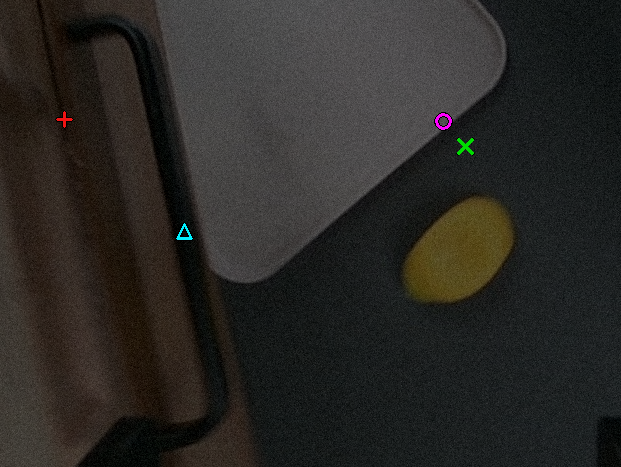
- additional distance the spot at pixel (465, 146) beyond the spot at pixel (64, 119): 235 mm
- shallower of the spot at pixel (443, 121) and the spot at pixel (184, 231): The spot at pixel (184, 231)
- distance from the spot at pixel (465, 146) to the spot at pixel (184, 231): 279 mm
